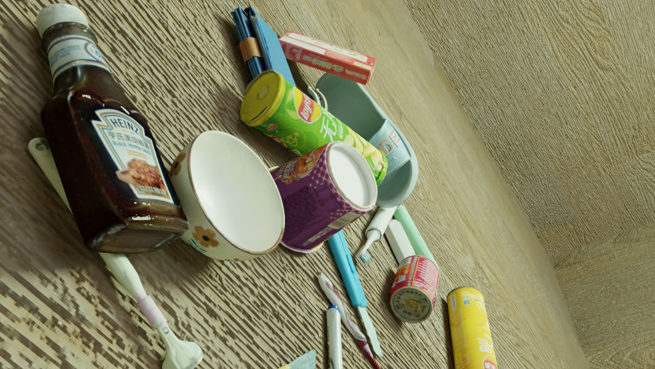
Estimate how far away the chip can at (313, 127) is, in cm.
61.2
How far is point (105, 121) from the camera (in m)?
0.313
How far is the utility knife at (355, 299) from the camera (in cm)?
60.2
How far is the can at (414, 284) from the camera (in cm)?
70.2
